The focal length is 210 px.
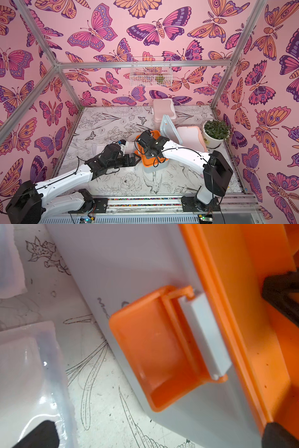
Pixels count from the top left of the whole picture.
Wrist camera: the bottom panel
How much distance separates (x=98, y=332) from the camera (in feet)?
0.632

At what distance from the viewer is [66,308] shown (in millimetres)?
176

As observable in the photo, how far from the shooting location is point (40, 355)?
0.536 ft

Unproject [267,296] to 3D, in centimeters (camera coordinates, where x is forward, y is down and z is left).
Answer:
(14.0, -2.5, -8.1)

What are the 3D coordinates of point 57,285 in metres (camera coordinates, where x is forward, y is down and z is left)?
(0.172, -0.038, 0.072)

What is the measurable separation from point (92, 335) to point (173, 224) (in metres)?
0.130

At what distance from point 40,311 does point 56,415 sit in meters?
0.074

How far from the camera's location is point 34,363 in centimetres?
16.1

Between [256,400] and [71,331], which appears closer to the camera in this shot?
[256,400]

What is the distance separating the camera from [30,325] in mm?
160

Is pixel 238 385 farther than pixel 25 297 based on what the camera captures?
No

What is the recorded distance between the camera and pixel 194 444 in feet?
0.864

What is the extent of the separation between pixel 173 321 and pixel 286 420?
133 millimetres

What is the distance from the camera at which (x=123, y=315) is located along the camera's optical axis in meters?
0.087

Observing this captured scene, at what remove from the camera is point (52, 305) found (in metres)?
0.170

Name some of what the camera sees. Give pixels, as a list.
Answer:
- orange latch (157,350)

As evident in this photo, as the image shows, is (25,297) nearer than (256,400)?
No

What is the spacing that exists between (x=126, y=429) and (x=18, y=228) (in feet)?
0.585
